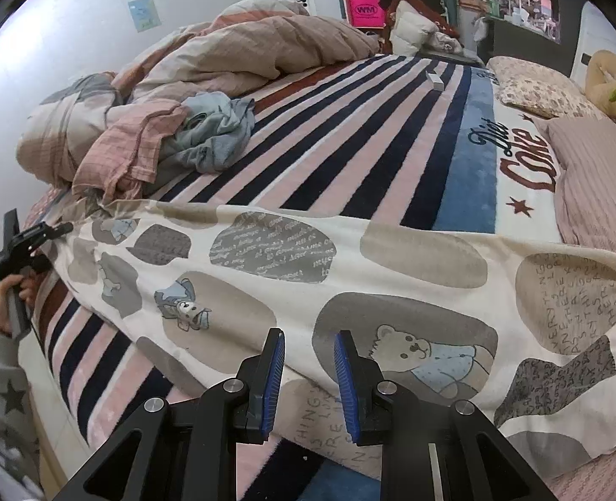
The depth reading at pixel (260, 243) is 9 in.
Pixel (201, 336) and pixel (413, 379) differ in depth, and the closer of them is pixel (413, 379).
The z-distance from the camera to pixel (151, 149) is 13 in.
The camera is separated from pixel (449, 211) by 10 in.
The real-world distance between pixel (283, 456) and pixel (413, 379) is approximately 4 in.
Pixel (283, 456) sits 5 in from the camera.
